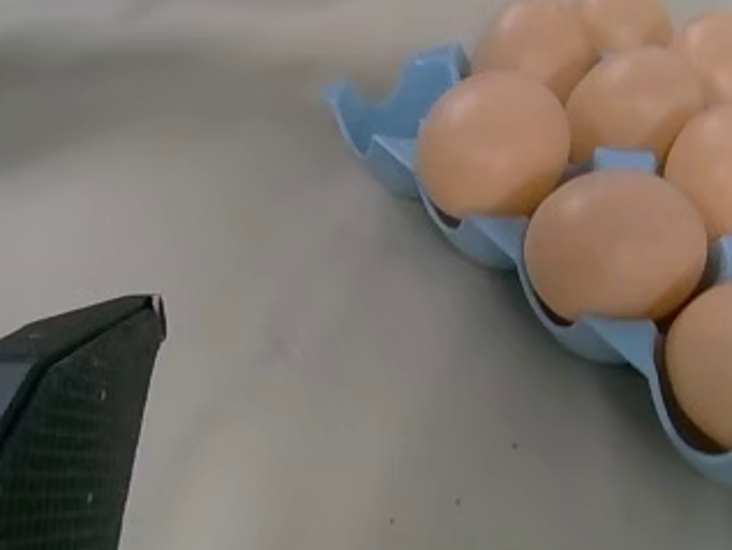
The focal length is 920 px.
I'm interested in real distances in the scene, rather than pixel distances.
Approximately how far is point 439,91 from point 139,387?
0.238 m

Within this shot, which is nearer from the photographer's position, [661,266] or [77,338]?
[77,338]

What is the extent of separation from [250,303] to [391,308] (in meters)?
0.042

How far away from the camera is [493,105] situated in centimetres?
26.3

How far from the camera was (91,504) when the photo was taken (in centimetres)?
8.5

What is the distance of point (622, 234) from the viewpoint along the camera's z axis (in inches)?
8.98

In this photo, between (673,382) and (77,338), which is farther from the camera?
(673,382)

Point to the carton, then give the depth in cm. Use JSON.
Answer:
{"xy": [469, 243], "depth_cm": 27.1}

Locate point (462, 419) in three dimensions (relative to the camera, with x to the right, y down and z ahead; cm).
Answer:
(2.6, 3.8, 24.0)

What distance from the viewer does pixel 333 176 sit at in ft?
1.060

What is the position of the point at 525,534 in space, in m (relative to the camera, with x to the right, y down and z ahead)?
(0.037, 0.061, 0.213)

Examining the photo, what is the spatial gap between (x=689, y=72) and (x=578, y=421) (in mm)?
123

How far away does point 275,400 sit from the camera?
24.5 cm

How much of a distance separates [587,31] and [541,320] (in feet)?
0.439

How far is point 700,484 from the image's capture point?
0.223 m

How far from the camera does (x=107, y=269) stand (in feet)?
0.942

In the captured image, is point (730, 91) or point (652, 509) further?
point (730, 91)

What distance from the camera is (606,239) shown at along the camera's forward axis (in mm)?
228
